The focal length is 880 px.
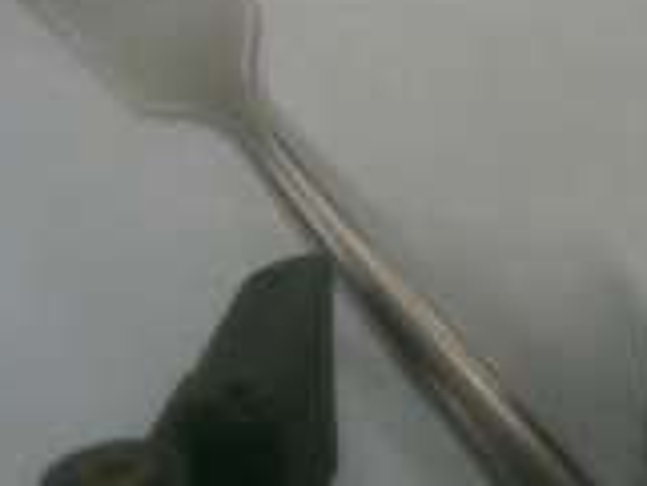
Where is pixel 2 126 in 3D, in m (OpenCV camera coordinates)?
(-0.045, -0.017, 0.130)

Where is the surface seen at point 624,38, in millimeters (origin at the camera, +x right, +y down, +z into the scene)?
(41, -28, 116)

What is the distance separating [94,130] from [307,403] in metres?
0.063

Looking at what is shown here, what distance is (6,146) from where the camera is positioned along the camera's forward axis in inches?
5.13

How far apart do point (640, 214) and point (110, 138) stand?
7.4cm

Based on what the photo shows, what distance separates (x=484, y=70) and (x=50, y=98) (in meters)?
0.061

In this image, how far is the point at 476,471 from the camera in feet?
0.384

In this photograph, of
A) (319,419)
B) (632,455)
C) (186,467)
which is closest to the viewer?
(186,467)

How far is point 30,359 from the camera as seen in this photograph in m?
0.129

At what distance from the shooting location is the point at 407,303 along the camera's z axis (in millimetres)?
119

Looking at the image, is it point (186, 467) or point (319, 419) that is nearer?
point (186, 467)

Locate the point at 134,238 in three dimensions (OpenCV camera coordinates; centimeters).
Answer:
(-2.6, -0.1, 12.7)

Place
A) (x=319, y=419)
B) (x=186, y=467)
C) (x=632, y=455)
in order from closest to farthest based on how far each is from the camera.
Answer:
(x=186, y=467)
(x=319, y=419)
(x=632, y=455)

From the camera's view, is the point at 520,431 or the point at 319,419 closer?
the point at 319,419

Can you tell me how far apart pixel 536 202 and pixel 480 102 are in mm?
16

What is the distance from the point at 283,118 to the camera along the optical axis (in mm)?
123

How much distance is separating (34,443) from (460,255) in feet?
0.217

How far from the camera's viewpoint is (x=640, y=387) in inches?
4.48

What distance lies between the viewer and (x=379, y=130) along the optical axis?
12.1cm

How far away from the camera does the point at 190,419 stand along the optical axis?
71 mm

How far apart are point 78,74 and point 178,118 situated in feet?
0.052

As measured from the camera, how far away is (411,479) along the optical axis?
0.390ft
